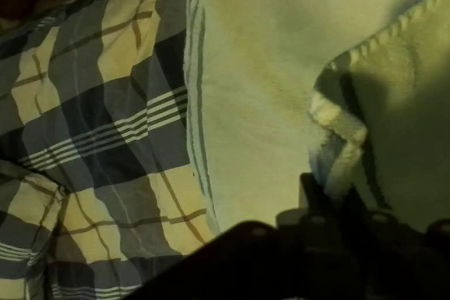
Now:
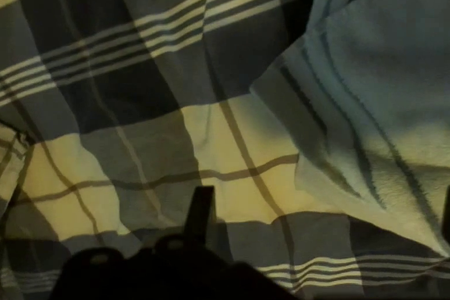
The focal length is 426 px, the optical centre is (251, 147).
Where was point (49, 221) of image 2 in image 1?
[80, 248]
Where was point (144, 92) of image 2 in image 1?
[123, 163]
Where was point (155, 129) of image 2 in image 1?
[131, 188]
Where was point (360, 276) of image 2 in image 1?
hidden
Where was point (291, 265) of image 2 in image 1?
hidden
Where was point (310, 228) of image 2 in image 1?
hidden
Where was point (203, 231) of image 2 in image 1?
on the gripper
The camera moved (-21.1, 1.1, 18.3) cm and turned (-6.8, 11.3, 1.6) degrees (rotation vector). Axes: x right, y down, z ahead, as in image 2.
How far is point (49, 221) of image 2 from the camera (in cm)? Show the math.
Match in image 1: (80, 248)
Lens distortion: small
Without the rotation = (80, 248) rotated by (6.8, -11.3, -1.6) degrees = (-19, 210)
Disparity in x = -19 - 49 = -68 px
Pixels from centre = -19 - 251 = -270 px
Depth = (focal length * move right - pixels from centre * move ahead) / disparity = (426 * (-21.1) - (-270) * 18.3) / (-68) = (-8988.6 - (-4941)) / (-68) = -4047.6 / (-68) = 59.5 cm
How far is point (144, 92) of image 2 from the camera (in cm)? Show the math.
Match in image 1: (123, 163)
Lens distortion: small
Without the rotation = (123, 163) rotated by (6.8, -11.3, -1.6) degrees = (24, 117)
Disparity in x = 24 - 144 = -120 px
Pixels from centre = 24 - 251 = -227 px
Depth = (focal length * move right - pixels from centre * move ahead) / disparity = (426 * (-21.1) - (-227) * 18.3) / (-120) = (-8988.6 - (-4154.1)) / (-120) = -4834.5 / (-120) = 40.3 cm
